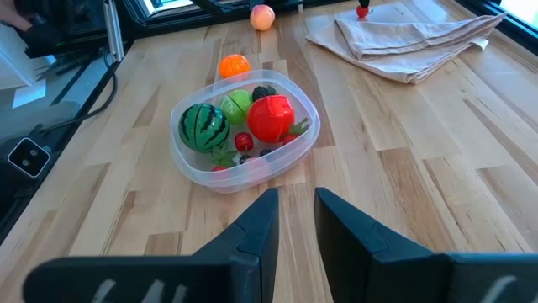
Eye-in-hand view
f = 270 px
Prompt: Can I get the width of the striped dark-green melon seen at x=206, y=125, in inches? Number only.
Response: 2.2

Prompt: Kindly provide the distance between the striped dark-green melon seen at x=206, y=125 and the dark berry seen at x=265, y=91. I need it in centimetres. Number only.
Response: 8.5

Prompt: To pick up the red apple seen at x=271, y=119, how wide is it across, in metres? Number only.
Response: 0.054

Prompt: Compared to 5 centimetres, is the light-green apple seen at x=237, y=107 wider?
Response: No.

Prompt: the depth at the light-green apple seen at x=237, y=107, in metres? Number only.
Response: 0.326

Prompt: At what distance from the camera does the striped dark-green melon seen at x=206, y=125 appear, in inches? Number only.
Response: 12.0

